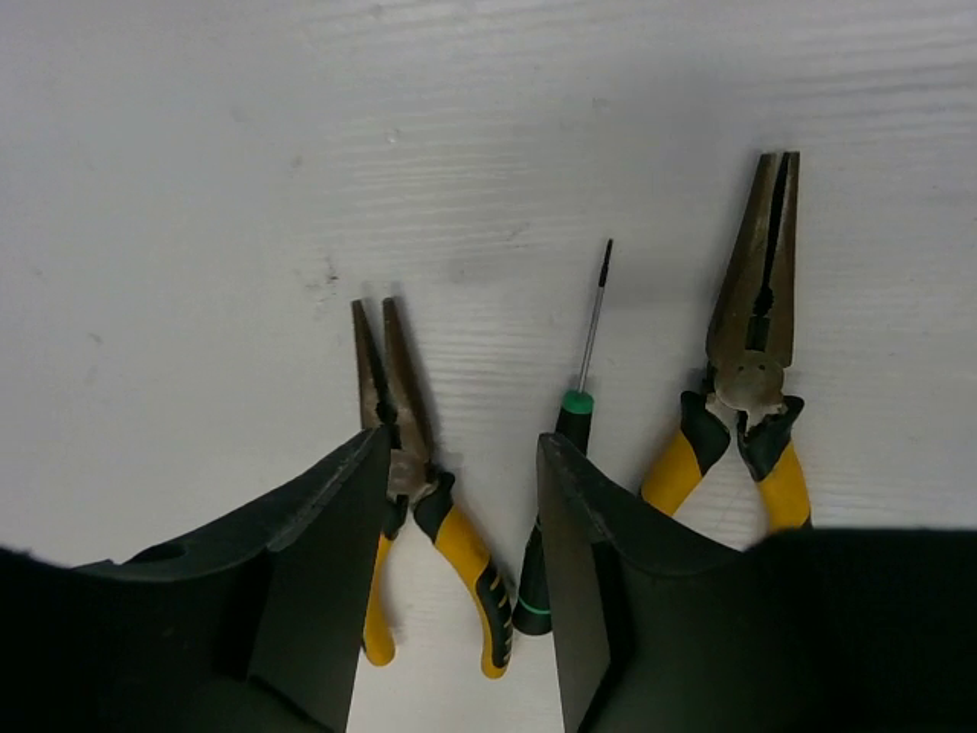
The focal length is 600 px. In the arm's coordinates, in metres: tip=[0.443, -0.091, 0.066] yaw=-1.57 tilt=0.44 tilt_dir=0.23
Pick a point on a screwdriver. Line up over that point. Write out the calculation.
Screwdriver: at (530, 617)
Spot straight below the gripper: (481, 367)
Gap right in the image ~ 0.019 m
Gap up in the image ~ -0.093 m
Image right, in the arm's axes = (cos(yaw), sin(yaw)) = (cos(-1.57), sin(-1.57)) = (0.001, -1.000)
Image up, in the arm's axes = (-sin(yaw), cos(yaw)) = (1.000, 0.001)
Move = gap right * image right + gap up * image up = 0.019 * (0.001, -1.000) + (-0.093) * (1.000, 0.001) = (-0.093, -0.019) m
Goal = tip + move = (0.443, -0.091) + (-0.093, -0.019) = (0.350, -0.110) m
Length of the move = sqrt((-0.093)**2 + (-0.019)**2) = 0.095 m
Lined up to begin with (within 0.02 m)? 0.095 >= 0.02, so no
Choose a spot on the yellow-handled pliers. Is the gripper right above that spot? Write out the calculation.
Yellow-handled pliers: at (419, 484)
Spot straight below the gripper: (481, 367)
Gap right in the image ~ -0.021 m
Gap up in the image ~ -0.041 m
Image right, in the arm's axes = (cos(yaw), sin(yaw)) = (cos(-1.57), sin(-1.57)) = (0.001, -1.000)
Image up, in the arm's axes = (-sin(yaw), cos(yaw)) = (1.000, 0.001)
Move = gap right * image right + gap up * image up = -0.021 * (0.001, -1.000) + (-0.041) * (1.000, 0.001) = (-0.041, 0.021) m
Goal = tip + move = (0.443, -0.091) + (-0.041, 0.021) = (0.402, -0.070) m
Length of the move = sqrt((-0.041)**2 + 0.021**2) = 0.046 m
Lined up (within 0.02 m)? 0.046 >= 0.02, so no
